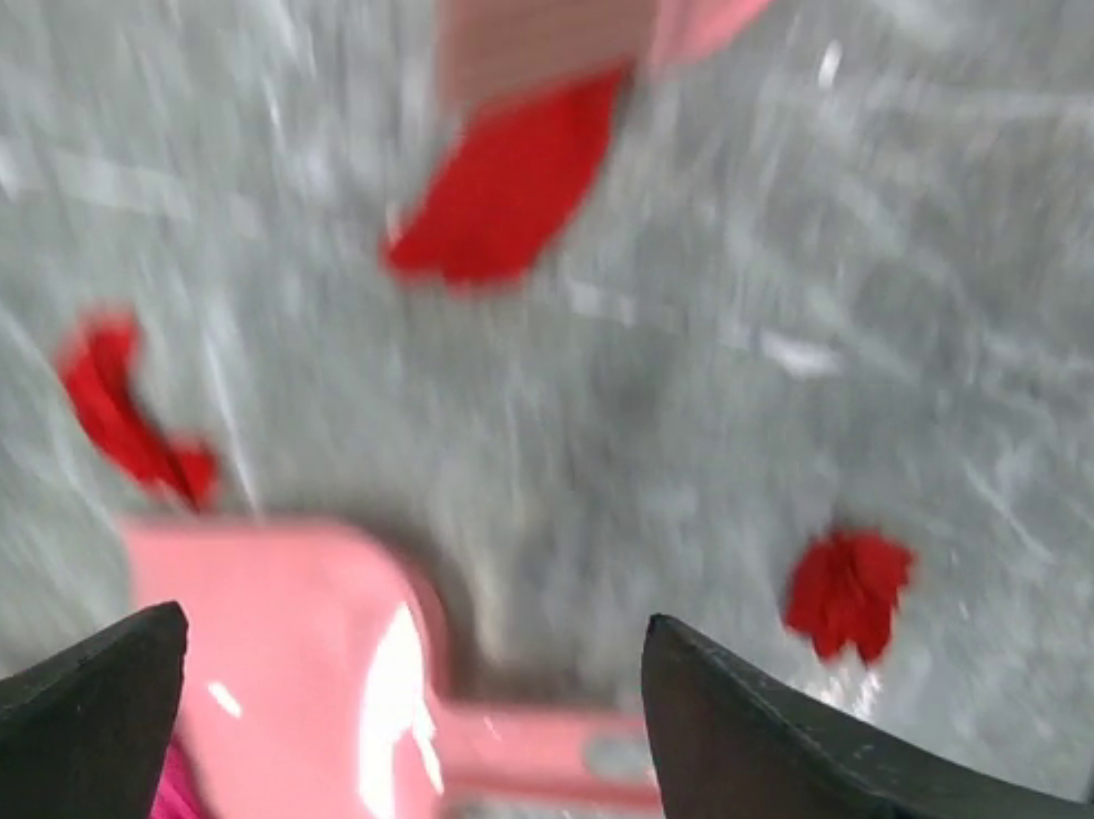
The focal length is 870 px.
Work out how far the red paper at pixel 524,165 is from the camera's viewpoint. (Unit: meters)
0.280 m
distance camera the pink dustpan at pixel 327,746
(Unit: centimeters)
30.8 cm
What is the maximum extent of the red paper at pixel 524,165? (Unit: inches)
3.0 in
